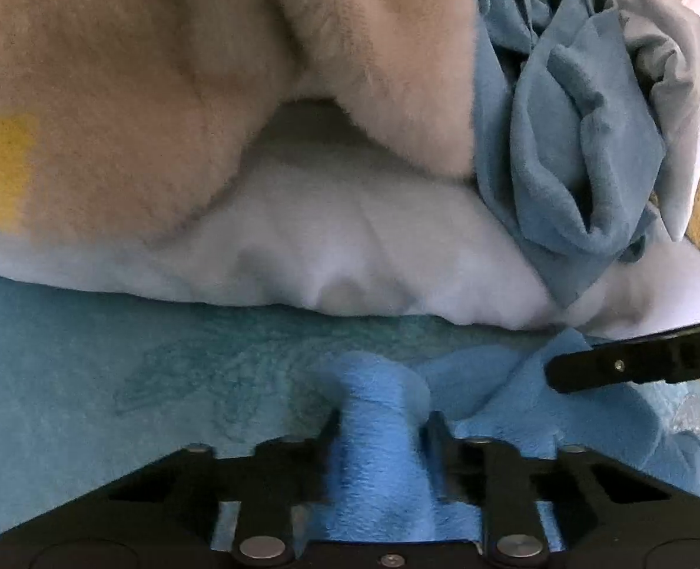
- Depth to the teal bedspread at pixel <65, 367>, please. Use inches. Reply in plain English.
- Roughly 5.7 inches from the viewpoint.
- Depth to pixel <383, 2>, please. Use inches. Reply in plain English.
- Roughly 4.4 inches from the viewpoint.
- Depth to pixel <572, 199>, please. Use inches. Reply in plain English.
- Roughly 6.5 inches from the viewpoint.
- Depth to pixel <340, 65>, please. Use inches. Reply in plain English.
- Roughly 4.7 inches from the viewpoint.
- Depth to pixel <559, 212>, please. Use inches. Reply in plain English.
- Roughly 6.6 inches from the viewpoint.
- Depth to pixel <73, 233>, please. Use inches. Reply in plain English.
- Roughly 4.9 inches from the viewpoint.
